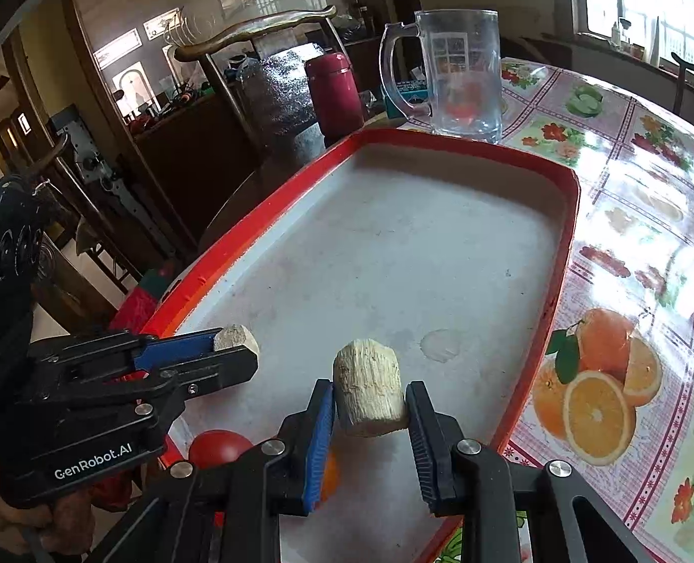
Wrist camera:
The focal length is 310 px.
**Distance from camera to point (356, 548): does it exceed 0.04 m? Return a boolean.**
True

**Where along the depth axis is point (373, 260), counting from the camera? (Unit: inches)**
7.9 in, roughly.

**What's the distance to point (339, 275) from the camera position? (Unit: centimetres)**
Looks like 20.0 cm.

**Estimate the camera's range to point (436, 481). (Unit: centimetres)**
It's roughly 6.4 cm from the lens.

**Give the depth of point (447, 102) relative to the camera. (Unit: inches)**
Around 10.3 in.

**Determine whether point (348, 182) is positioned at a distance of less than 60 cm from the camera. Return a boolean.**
True

